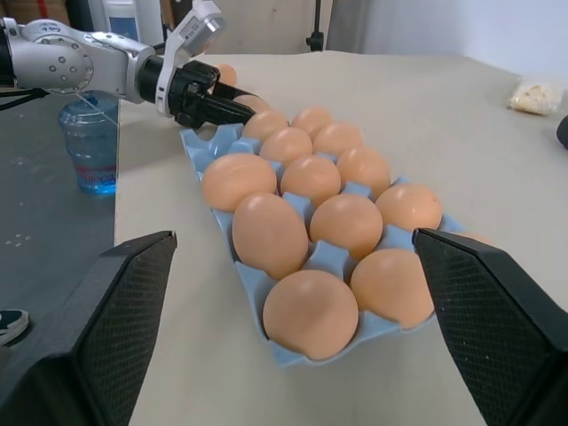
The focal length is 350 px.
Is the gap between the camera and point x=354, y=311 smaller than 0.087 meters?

no

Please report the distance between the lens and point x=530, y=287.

0.066 meters

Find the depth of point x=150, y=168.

0.320 meters

